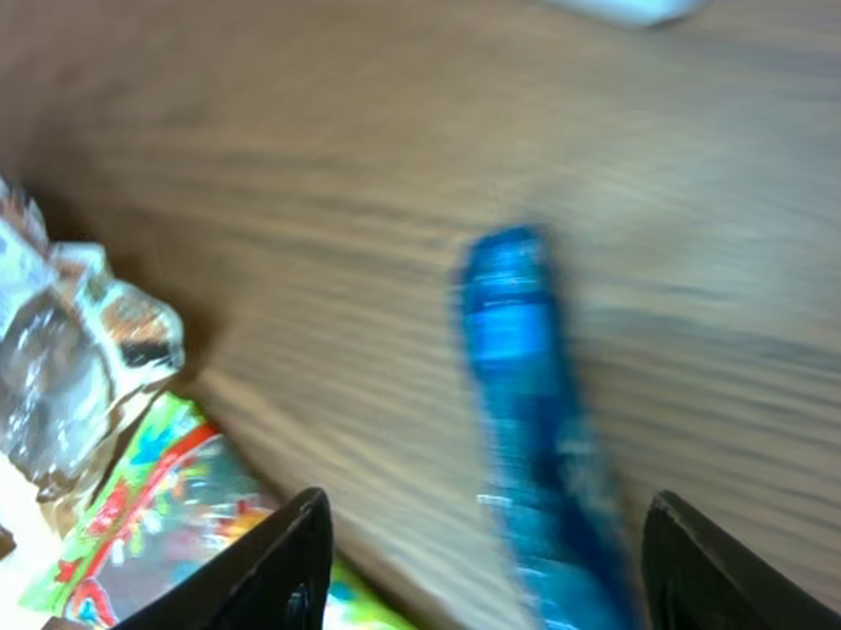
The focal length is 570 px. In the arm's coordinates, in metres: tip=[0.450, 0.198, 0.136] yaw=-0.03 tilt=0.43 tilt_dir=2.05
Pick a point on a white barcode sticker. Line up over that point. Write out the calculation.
White barcode sticker: at (4, 272)
Spot straight below the gripper: (555, 393)
Offset right in the picture ≈ -0.263 m
Offset up in the picture ≈ 0.043 m
Picture right, in the arm's axes = (cos(yaw), sin(yaw)) = (cos(-0.03), sin(-0.03)) = (1.000, -0.030)
Picture up, in the arm's axes = (-sin(yaw), cos(yaw)) = (0.030, 1.000)
Move = offset right × picture right + offset up × picture up = -0.263 × (1.000, -0.030) + 0.043 × (0.030, 1.000) = (-0.262, 0.051) m
Target = tip + move = (0.450, 0.198) + (-0.262, 0.051) = (0.188, 0.249) m
Length of the move = √((-0.262)² + 0.051²) = 0.267 m
Lined up before moving (within 0.02 m)? 0.267 ≥ 0.02, so no
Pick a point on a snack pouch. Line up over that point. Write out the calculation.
Snack pouch: at (179, 504)
Spot straight below the gripper: (555, 393)
Offset right in the picture ≈ -0.170 m
Offset up in the picture ≈ -0.062 m
Picture right, in the arm's axes = (cos(yaw), sin(yaw)) = (cos(-0.03), sin(-0.03)) = (1.000, -0.030)
Picture up, in the arm's axes = (-sin(yaw), cos(yaw)) = (0.030, 1.000)
Move = offset right × picture right + offset up × picture up = -0.170 × (1.000, -0.030) + (-0.062) × (0.030, 1.000) = (-0.172, -0.057) m
Target = tip + move = (0.450, 0.198) + (-0.172, -0.057) = (0.278, 0.141) m
Length of the move = √((-0.172)² + (-0.057)²) = 0.181 m
Lined up before moving (within 0.02 m)? 0.181 ≥ 0.02, so no
